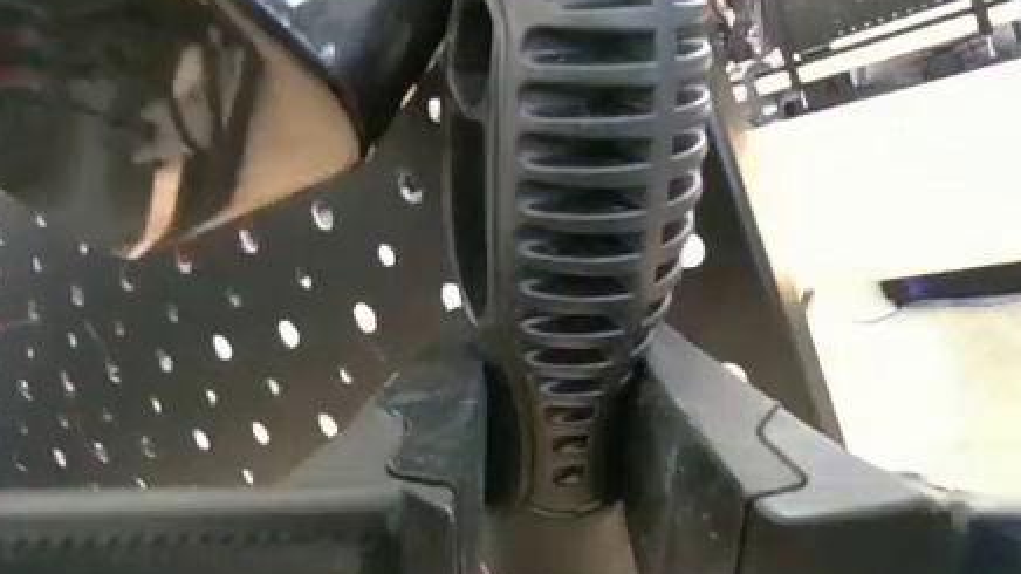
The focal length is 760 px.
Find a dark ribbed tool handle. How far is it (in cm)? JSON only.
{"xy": [579, 52], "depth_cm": 7.1}
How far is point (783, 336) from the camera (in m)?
0.13
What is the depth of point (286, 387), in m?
0.19
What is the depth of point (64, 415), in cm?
23.7
